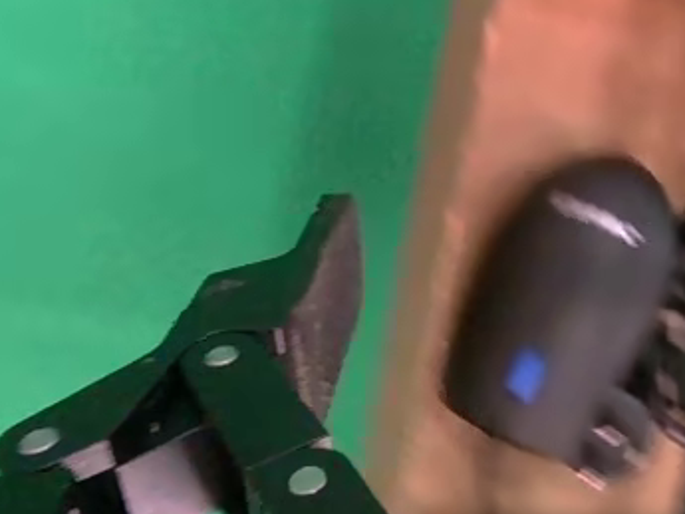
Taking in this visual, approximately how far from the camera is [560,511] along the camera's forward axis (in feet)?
1.067

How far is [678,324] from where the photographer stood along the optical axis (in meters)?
0.313

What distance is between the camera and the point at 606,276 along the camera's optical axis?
28.2 centimetres

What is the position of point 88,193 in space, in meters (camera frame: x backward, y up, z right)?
(-0.274, 0.019, -0.071)

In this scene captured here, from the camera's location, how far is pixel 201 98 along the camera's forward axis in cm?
28.0

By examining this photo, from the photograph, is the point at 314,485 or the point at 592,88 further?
the point at 592,88

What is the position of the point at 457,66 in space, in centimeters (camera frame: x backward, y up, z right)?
(-28.4, 6.3, 3.8)

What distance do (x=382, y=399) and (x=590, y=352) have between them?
0.235 ft

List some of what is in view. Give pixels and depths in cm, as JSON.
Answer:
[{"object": "mouse", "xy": [562, 304], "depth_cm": 28.3}]

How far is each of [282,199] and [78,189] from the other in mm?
58

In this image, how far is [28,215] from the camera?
0.270 metres

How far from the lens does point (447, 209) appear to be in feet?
0.894

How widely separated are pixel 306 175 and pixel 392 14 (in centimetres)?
6.2

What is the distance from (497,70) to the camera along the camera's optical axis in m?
0.303

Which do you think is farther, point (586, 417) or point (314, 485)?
point (586, 417)

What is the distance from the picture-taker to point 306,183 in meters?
0.291

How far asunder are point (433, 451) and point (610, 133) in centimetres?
13.5
